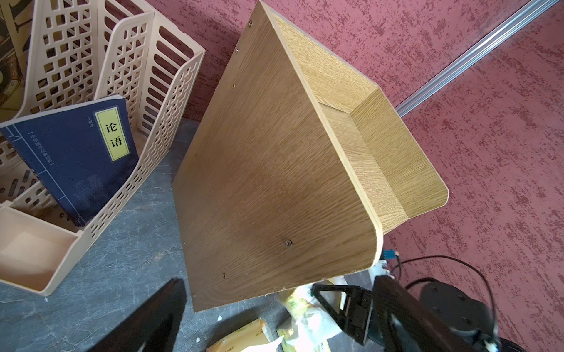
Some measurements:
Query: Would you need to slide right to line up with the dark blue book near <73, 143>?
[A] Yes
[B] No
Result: [B] No
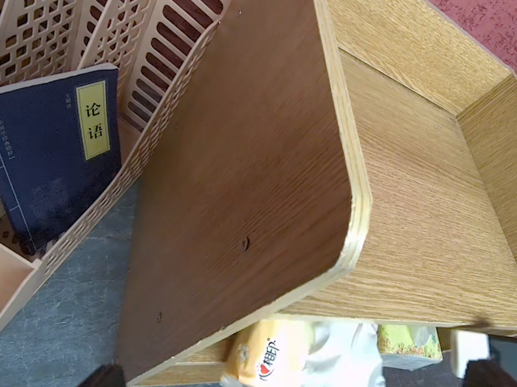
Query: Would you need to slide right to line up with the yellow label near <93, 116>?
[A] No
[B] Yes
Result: [A] No
